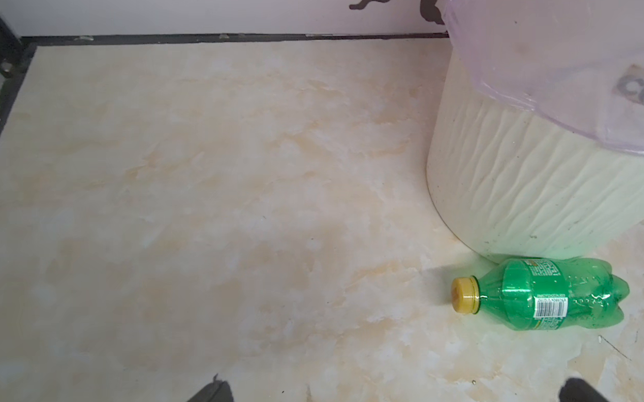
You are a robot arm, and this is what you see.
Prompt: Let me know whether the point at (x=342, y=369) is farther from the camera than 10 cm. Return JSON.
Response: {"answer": true}

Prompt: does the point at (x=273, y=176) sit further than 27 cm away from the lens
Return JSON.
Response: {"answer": true}

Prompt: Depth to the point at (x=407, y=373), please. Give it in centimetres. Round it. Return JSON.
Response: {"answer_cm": 30}

